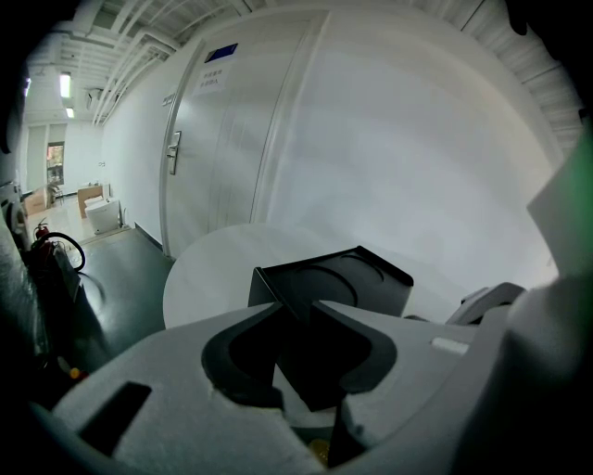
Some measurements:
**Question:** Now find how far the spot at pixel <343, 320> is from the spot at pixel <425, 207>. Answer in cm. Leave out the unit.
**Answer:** 70.7

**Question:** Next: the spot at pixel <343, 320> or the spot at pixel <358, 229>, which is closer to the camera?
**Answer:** spot at pixel <343, 320>

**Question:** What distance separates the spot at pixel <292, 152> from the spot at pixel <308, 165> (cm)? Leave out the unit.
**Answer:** 9.9

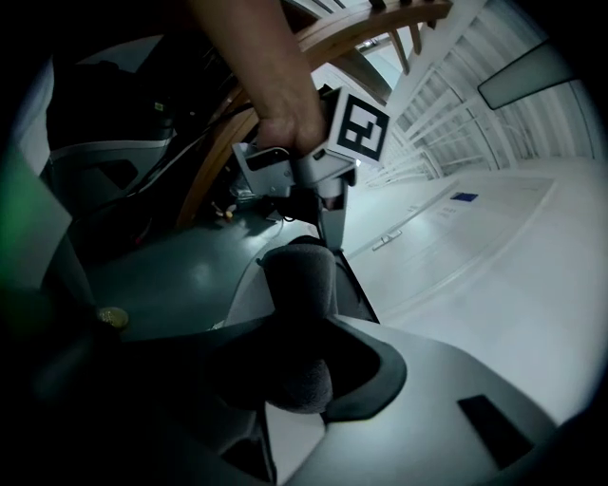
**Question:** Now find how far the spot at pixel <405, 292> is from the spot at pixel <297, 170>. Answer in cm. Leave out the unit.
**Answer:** 85.5

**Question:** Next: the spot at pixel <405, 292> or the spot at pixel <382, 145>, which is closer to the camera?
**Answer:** spot at pixel <382, 145>

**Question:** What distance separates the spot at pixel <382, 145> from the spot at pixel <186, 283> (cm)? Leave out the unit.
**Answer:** 98.6

